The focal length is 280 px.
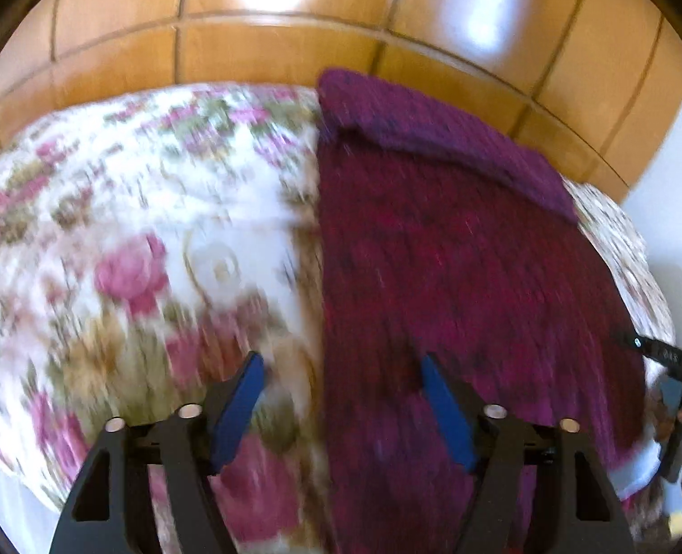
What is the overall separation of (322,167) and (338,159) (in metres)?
0.018

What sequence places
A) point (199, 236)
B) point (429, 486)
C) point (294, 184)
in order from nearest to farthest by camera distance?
point (429, 486) < point (199, 236) < point (294, 184)

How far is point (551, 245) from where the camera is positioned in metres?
0.239

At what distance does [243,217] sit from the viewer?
18.5cm

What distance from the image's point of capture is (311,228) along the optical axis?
0.624 feet

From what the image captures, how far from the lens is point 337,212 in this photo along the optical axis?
0.611ft

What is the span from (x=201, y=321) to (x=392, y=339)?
0.331 ft

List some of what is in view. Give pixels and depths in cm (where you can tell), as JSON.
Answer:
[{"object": "sweater", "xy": [456, 274], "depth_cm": 17.5}, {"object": "wooden wall", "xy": [276, 49]}, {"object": "floral bedspread", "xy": [140, 220], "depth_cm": 16.4}]

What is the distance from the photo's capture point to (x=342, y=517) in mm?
87

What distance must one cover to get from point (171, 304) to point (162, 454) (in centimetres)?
10.0

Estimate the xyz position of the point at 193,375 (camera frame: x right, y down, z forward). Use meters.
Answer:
(-0.071, 0.046, 0.112)

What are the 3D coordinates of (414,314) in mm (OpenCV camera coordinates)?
(41, 21, 150)

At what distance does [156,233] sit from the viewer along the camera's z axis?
159 mm

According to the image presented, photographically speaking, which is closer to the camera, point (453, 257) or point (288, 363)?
point (288, 363)

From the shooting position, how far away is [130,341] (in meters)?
0.111

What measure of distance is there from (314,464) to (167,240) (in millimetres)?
161

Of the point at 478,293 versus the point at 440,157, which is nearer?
the point at 478,293

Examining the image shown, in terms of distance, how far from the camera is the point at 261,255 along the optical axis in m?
0.167
